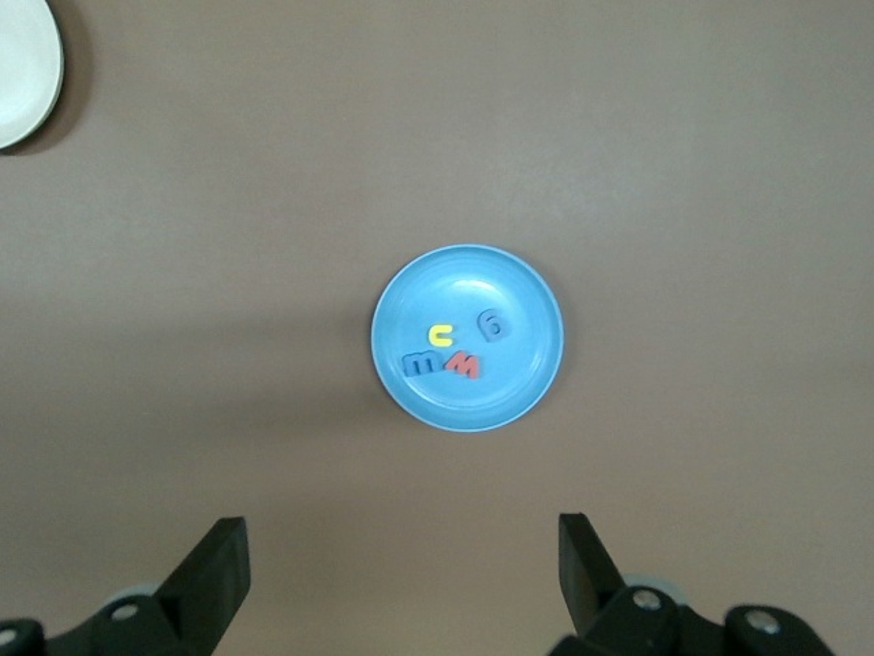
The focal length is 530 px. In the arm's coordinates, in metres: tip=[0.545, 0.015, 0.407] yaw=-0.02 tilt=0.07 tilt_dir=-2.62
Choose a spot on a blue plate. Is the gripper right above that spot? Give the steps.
Blue plate: pixel (469, 334)
Where the gripper would land: (449, 328)
Error right in the image ≈ 0.020 m
Error up in the image ≈ -0.007 m
Image right, in the arm's axes = (cos(yaw), sin(yaw)) = (cos(-0.02), sin(-0.02)) = (1.000, -0.020)
Image up, in the arm's axes = (-sin(yaw), cos(yaw)) = (0.020, 1.000)
Move = error right * image right + error up * image up = 0.020 * (1.000, -0.020) + (-0.007) * (0.020, 1.000) = (0.020, -0.007) m
Target = tip + move = (0.545, 0.015) + (0.020, -0.007) = (0.565, 0.008) m
Length of the move = sqrt(0.020^2 + (-0.007)^2) = 0.021 m
Lined up (within 0.02 m)? 0.021 >= 0.02, so no
